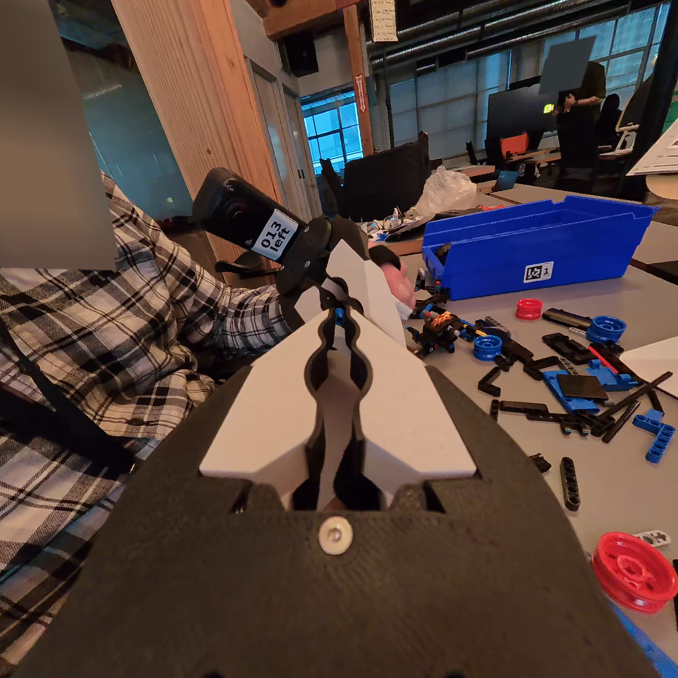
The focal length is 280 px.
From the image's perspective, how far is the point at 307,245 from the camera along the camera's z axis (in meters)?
0.23

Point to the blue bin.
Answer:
[532, 249]

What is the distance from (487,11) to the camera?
4.13m

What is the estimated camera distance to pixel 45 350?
0.22m

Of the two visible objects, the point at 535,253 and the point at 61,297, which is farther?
the point at 535,253

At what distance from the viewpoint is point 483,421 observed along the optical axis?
0.08 meters

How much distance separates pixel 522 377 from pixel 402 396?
29.5 cm

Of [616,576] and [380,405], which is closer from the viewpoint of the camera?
[380,405]

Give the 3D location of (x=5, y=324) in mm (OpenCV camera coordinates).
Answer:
(-232, -10, 198)

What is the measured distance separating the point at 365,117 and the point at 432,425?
518.4 cm

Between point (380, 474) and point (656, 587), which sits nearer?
point (380, 474)

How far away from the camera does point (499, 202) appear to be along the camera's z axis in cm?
102.3

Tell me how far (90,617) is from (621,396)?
1.228ft

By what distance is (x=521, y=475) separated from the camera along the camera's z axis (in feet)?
0.21

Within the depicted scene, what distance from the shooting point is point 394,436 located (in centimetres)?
7.2

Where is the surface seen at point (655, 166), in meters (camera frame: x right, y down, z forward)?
(0.294, -0.160, 0.264)

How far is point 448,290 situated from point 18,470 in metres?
0.51

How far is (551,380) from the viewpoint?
0.951ft
